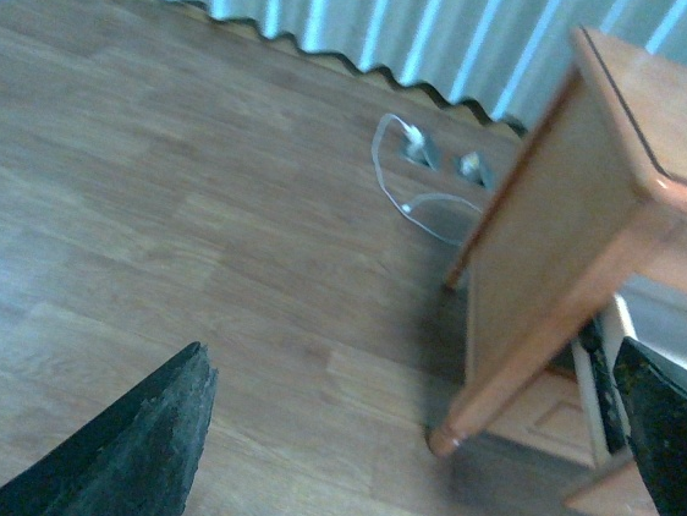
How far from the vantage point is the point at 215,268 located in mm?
889

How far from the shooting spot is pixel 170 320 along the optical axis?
786 millimetres

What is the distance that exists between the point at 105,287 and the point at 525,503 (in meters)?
0.732

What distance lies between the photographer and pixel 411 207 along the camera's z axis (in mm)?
1179

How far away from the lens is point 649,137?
41.3 centimetres

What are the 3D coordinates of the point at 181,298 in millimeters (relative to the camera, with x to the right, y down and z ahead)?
(-270, 68, 821)

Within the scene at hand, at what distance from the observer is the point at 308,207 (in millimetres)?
1079

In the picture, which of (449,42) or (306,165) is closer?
(306,165)

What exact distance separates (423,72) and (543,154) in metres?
1.013

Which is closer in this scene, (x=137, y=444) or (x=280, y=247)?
(x=137, y=444)

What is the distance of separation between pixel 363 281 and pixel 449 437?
0.374m

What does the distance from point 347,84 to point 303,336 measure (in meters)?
1.015

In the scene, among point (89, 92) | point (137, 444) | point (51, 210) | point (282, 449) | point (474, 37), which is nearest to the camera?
point (137, 444)

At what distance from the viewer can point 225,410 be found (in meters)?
0.698

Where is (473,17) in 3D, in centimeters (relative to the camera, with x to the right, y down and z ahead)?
(37.1, -68.4, 138.0)

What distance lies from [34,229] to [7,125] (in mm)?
320

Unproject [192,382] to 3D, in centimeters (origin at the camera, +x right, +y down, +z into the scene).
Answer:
(-2.7, 2.2, 8.9)

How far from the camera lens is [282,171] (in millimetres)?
1147

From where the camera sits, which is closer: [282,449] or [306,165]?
[282,449]

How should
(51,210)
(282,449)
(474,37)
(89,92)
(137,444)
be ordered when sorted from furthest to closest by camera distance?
(474,37), (89,92), (51,210), (282,449), (137,444)

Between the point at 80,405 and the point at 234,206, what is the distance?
1.612ft

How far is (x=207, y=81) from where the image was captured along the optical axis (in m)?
1.353

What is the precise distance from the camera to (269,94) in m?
1.391
